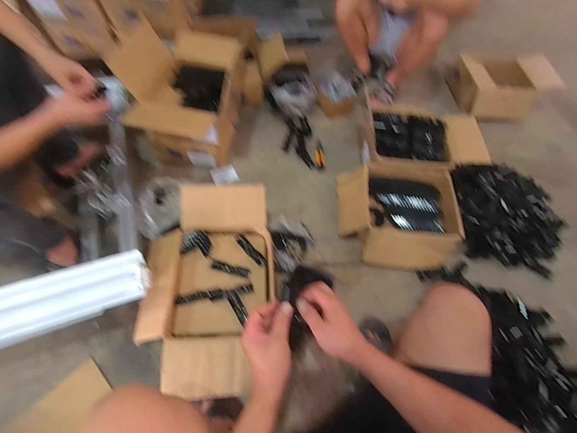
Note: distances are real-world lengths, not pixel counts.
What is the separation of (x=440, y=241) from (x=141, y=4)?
1.397 m

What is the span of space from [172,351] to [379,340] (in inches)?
22.91

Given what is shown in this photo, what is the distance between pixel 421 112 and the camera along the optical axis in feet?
3.868

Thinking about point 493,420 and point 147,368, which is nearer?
point 493,420

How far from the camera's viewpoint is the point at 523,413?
668 millimetres

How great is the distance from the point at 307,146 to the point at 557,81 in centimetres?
148.9

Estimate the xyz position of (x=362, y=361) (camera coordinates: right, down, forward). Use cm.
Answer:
(11.4, 22.4, 40.8)

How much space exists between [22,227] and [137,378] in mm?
482

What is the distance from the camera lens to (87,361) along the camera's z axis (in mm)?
738

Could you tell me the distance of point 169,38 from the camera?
1.106m

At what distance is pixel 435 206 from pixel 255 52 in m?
1.138

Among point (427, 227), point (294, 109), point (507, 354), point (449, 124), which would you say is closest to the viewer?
point (507, 354)

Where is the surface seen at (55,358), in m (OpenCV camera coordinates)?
(-0.653, 0.397, 0.741)

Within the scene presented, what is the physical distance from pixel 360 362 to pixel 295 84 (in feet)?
3.794

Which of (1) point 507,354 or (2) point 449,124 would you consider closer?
(1) point 507,354

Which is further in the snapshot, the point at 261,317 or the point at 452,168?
the point at 452,168

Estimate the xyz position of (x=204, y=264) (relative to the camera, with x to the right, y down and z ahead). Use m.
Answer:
(-0.260, 0.148, 0.819)

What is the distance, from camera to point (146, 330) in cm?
69.5

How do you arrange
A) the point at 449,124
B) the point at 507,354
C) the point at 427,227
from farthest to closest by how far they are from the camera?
the point at 449,124 > the point at 427,227 > the point at 507,354

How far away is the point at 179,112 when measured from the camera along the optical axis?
101.9cm

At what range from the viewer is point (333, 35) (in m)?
1.709

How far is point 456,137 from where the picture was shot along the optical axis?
3.550ft

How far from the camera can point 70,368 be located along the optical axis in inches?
28.74
